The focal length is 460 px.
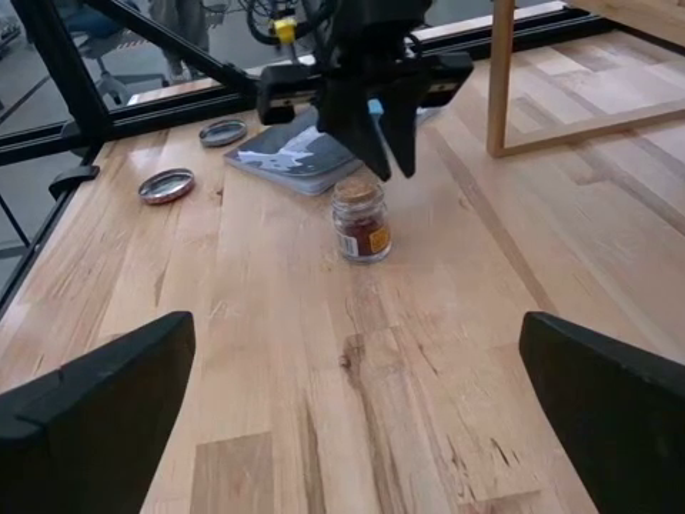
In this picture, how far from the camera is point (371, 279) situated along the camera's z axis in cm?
34.4

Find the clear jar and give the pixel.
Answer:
[361, 222]

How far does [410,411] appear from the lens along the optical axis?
25.9 cm

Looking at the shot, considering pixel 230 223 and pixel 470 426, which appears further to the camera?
pixel 230 223

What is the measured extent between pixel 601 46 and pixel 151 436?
70.4 cm

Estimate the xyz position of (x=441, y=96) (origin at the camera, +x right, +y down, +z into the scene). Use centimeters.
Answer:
(8.8, -14.4, 42.2)

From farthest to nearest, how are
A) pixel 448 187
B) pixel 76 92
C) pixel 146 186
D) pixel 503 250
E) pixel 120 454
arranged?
1. pixel 76 92
2. pixel 146 186
3. pixel 448 187
4. pixel 503 250
5. pixel 120 454

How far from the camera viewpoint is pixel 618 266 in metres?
0.320

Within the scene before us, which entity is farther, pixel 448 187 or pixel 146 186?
pixel 146 186

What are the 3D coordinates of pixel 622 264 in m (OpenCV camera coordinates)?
(0.187, 0.005, 0.319)

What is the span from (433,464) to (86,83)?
0.615 metres

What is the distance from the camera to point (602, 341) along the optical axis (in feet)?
0.294

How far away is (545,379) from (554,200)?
0.317 meters

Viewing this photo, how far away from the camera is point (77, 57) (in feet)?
1.878

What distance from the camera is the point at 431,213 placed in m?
0.393

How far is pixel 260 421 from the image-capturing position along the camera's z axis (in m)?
0.266

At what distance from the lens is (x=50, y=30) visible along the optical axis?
54.0 centimetres

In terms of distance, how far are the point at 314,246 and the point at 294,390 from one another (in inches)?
5.40
